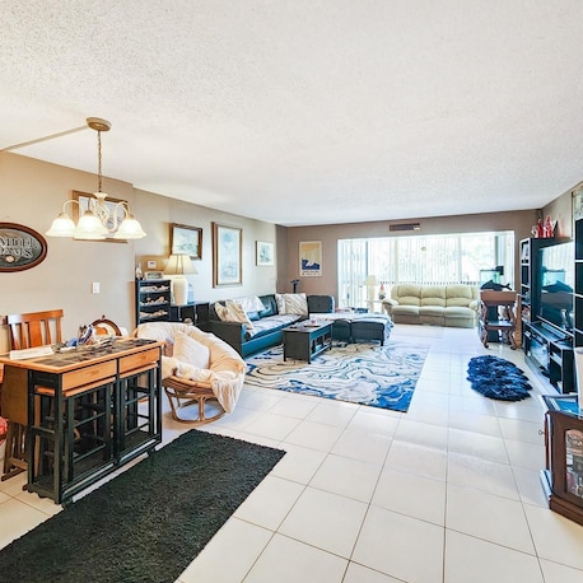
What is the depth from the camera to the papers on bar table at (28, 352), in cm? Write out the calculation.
Edges: (9, 356), (54, 349)
Actual span parallel to the image plane ~ 31.1 cm
Span in pixels = sqrt((54 - 9)**2 + (356 - 349)**2) = 46 px
Focal length ~ 320 px
Depth = focal length * actual span / span in pixels = 320 * 31.1 / 46 = 216.3 cm
